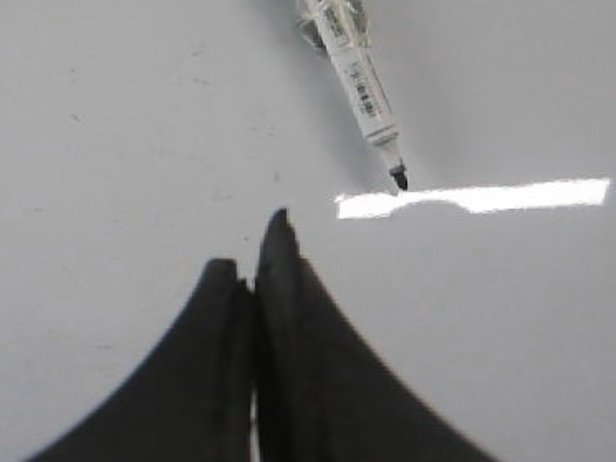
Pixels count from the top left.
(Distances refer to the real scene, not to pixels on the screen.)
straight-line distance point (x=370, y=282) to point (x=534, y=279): 68 millimeters.
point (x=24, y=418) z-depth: 348 millimeters.
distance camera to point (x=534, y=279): 353 millimeters.
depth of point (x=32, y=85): 350 millimeters.
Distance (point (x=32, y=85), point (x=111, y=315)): 107 millimeters.
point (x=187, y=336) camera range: 99 millimeters.
